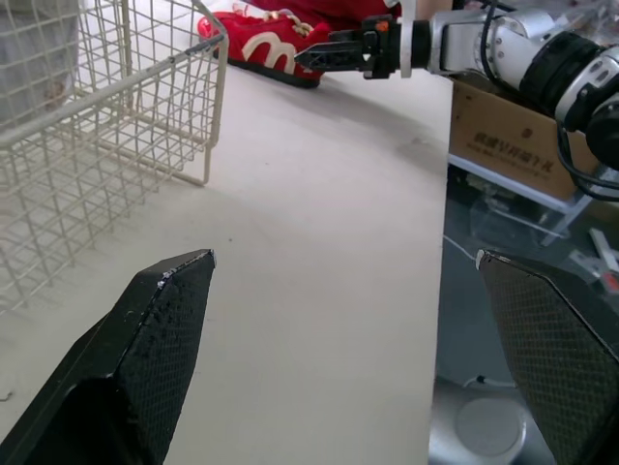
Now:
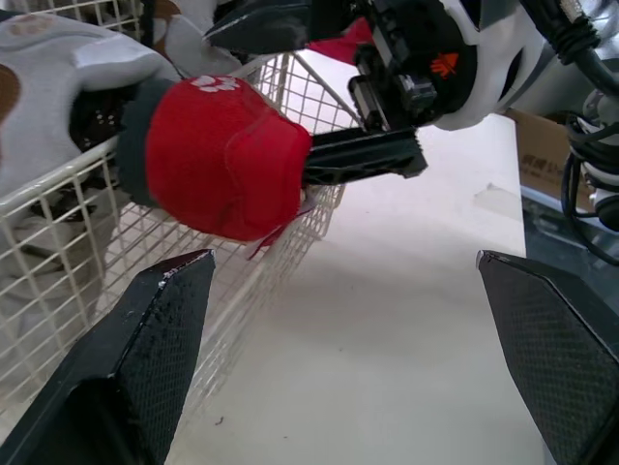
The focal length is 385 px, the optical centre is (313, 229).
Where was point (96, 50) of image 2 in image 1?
out of view
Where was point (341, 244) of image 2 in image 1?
[227, 192]
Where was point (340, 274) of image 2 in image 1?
[218, 224]
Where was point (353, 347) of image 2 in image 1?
[215, 304]
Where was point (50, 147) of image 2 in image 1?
out of view
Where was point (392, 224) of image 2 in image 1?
[294, 174]
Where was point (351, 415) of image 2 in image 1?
[194, 383]
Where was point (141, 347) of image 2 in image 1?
on the gripper
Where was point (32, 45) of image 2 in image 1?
out of view
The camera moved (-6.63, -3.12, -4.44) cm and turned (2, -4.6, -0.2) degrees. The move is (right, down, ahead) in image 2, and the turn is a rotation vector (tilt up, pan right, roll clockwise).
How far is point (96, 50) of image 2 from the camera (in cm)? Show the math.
Same point in image 1: out of view, so can't triangulate
Estimated depth ~ 14.0 cm
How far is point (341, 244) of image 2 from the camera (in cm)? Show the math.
Same point in image 1: (227, 192)
Lens distortion: small
With the camera's turn undone = (227, 192) rotated by (-2, 4.6, 0.2) degrees = (259, 206)
Parallax in x = 259 - 341 = -82 px
Pixels from centre = 259 - 313 = -54 px
Depth = (focal length * move right - pixels from centre * move ahead) / parallax = (385 * (-6.63) - (-54) * (-4.44)) / (-82) = (-2552.55 - 239.76) / (-82) = -2792.31 / (-82) = 34.1 cm
